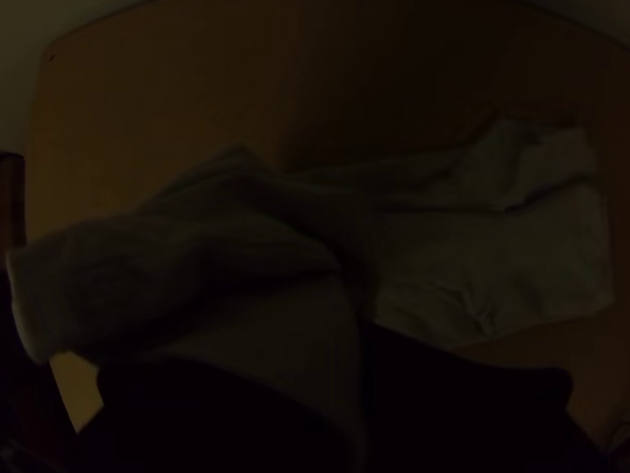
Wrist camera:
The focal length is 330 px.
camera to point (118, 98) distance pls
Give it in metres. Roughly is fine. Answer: 0.27 m
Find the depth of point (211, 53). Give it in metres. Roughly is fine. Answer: 0.27 m
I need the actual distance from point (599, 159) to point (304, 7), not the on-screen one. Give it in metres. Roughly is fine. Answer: 0.40 m
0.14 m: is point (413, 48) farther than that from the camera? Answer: yes
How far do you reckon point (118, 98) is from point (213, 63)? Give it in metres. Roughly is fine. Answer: 0.11 m
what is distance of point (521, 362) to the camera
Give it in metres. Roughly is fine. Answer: 0.29 m
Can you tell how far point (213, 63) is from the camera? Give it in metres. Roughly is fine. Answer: 0.27 m
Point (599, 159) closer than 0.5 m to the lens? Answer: yes
